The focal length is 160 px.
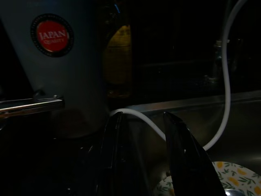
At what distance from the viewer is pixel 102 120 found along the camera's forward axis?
10.63 inches

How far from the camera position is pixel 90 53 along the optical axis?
216 mm

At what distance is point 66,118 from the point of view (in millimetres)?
242

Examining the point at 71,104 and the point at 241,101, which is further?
the point at 241,101

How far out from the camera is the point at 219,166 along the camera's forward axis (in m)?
0.388

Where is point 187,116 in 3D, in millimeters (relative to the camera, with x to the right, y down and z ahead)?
(129, 38, 368)

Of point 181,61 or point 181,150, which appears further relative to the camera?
point 181,61

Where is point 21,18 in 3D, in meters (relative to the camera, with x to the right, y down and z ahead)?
(-0.121, -0.089, 0.174)

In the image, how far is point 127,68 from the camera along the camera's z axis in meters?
0.357

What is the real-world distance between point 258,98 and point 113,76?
338mm

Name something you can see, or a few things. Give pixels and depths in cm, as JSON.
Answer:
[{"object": "grey thermos", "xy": [53, 61], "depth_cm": 19.9}]

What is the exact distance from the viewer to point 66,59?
0.660 ft

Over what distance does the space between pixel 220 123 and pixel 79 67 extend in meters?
0.342

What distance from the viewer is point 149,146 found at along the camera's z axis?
0.345m

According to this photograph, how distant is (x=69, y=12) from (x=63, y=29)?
0.064ft

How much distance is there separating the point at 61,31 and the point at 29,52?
0.049 m

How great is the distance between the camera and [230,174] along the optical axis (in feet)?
1.211

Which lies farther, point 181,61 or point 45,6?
point 181,61
